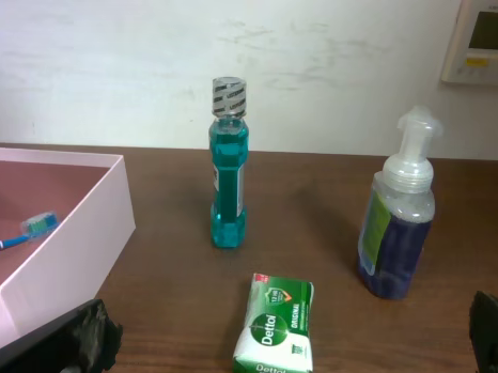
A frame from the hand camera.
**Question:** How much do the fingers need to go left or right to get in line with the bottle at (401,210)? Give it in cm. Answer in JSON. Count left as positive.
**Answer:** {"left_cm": -10.5}

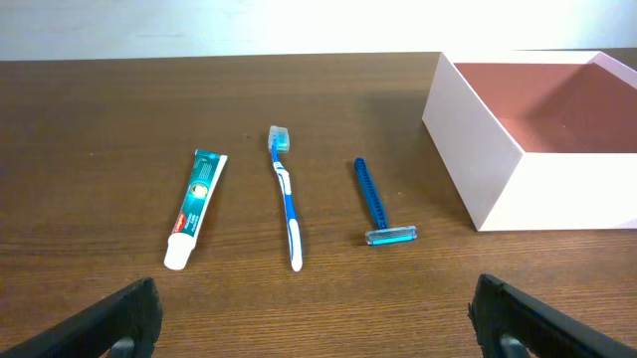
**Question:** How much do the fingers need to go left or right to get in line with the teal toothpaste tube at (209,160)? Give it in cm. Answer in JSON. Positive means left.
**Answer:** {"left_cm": 11.6}

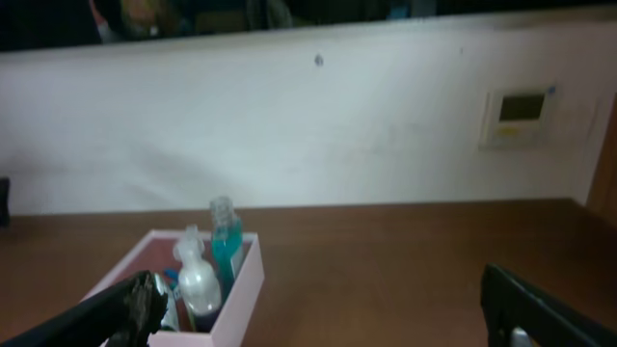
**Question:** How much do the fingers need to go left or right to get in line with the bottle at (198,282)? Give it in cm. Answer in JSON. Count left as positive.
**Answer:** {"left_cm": 13.0}

